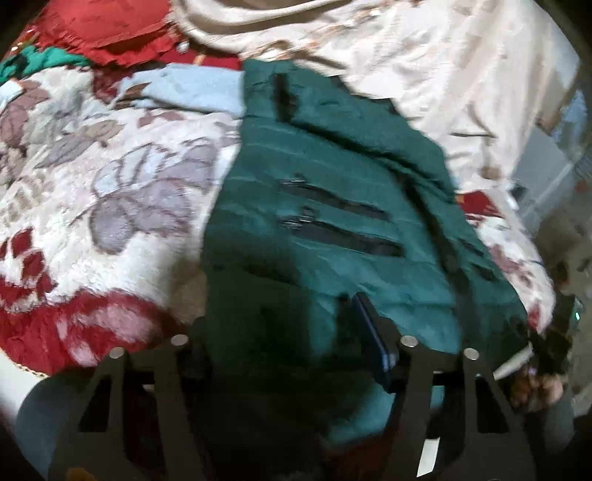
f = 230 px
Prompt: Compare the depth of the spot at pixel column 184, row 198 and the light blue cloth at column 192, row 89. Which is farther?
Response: the light blue cloth at column 192, row 89

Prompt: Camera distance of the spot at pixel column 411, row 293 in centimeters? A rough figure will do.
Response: 15cm

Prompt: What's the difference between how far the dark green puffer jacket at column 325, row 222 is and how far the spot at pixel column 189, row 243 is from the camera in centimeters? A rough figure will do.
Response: 3cm

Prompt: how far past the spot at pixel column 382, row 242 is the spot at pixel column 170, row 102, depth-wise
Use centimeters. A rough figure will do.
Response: 6cm

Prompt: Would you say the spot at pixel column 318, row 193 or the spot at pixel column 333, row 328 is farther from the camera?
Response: the spot at pixel column 318, row 193

